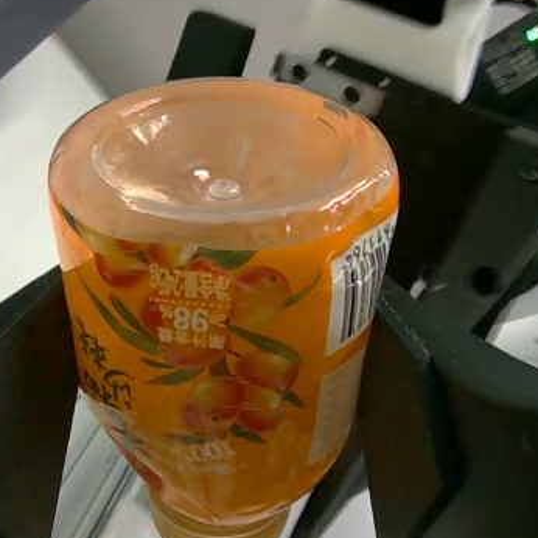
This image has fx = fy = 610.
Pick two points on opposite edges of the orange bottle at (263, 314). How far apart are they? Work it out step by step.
Actual size ≈ 5.5 cm
Endpoints: (76, 346), (375, 296)
Size in the image = √((375 - 76)² + (346 - 296)²) = 303 px
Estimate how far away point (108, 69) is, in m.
0.78
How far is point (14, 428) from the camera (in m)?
0.10
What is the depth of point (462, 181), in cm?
19.0
